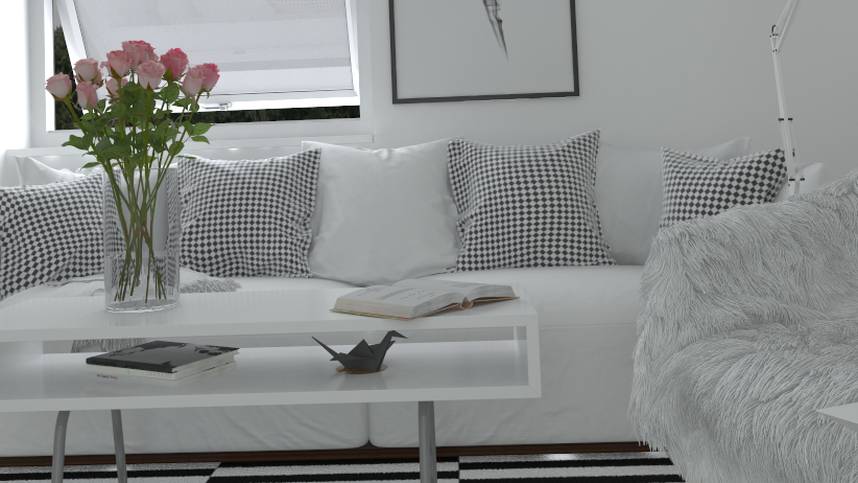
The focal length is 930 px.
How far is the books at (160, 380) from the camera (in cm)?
202.5
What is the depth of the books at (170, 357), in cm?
203.4
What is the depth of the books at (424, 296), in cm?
195.5
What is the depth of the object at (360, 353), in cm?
199.8
